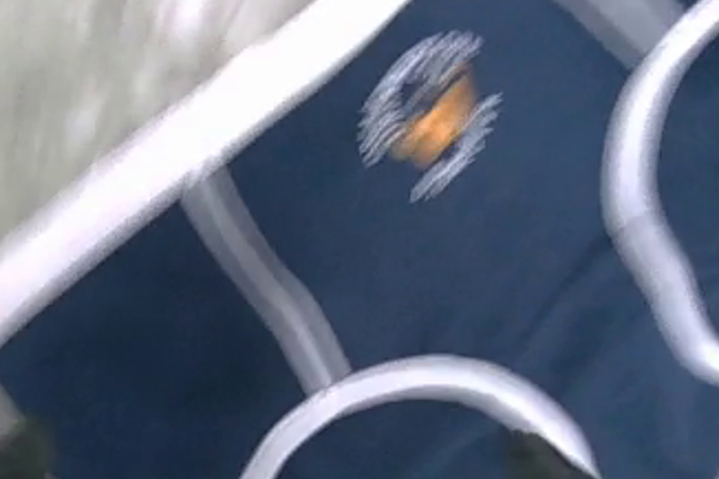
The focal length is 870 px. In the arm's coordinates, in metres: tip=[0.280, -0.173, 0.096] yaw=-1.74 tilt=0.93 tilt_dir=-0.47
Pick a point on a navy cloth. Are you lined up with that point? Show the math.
Navy cloth: at (148, 371)
Where the gripper would land, going straight down: (164, 408)
Offset right in the image: about -0.005 m
Offset up in the image: about 0.010 m
Image right, in the arm's axes = (cos(yaw), sin(yaw)) = (cos(-1.74), sin(-1.74)) = (-0.168, -0.986)
Image up, in the arm's axes = (-sin(yaw), cos(yaw)) = (0.986, -0.168)
Move = offset right * image right + offset up * image up = -0.005 * (-0.168, -0.986) + 0.010 * (0.986, -0.168) = (0.011, 0.003) m
Target = tip + move = (0.280, -0.173) + (0.011, 0.003) = (0.291, -0.170) m
Length of the move = sqrt(0.011^2 + 0.003^2) = 0.011 m
Lined up (within 0.02 m)? 0.011 < 0.02, so yes
